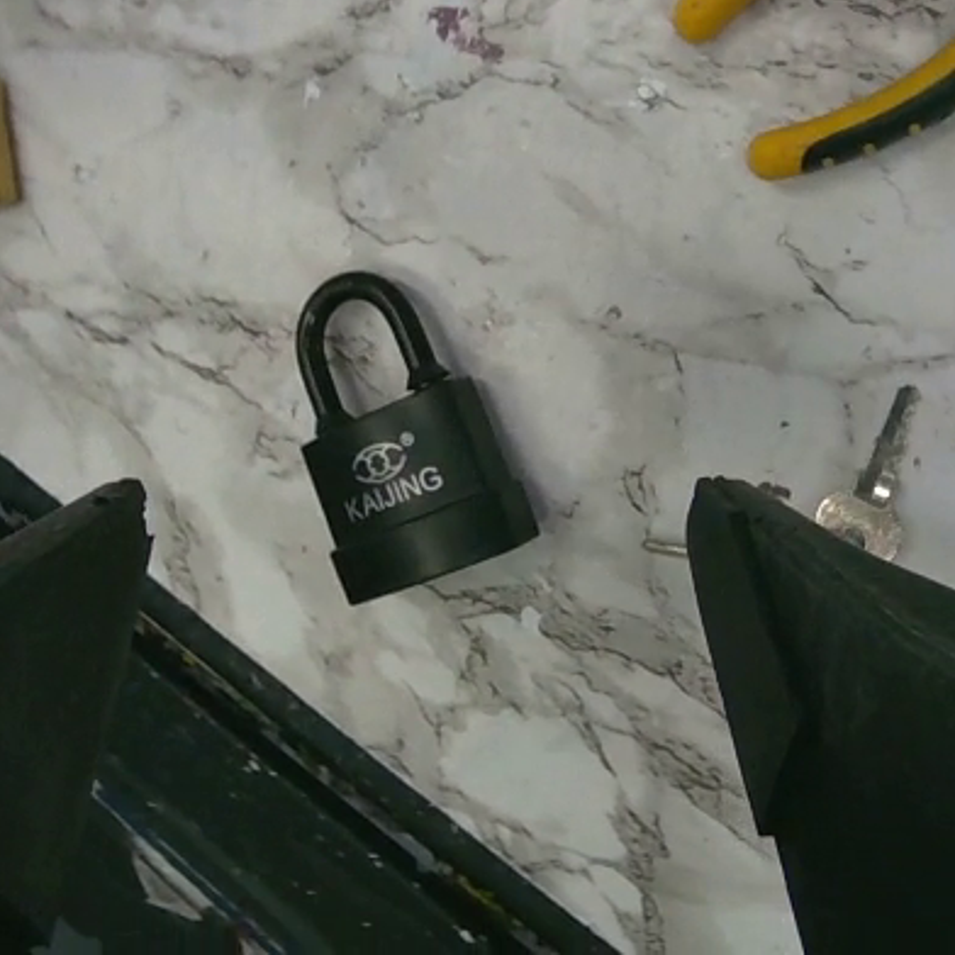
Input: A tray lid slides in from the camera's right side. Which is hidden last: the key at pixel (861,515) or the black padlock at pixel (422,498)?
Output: the black padlock
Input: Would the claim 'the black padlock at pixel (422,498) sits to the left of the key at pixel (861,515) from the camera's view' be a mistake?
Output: no
